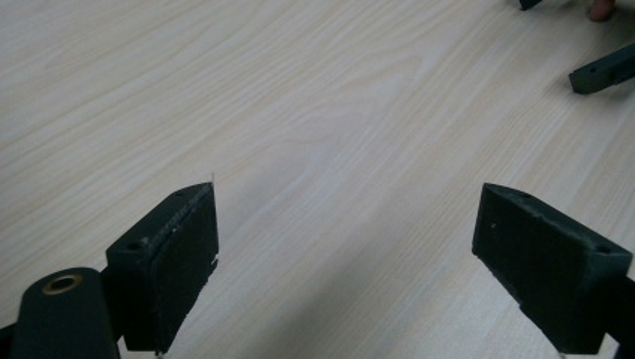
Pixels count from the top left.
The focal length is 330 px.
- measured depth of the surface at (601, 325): 2.6 in.
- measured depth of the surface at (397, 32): 9.9 in.
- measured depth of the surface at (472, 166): 7.7 in.
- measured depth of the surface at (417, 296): 6.3 in.
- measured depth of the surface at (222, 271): 6.5 in.
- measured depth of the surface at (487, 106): 8.5 in.
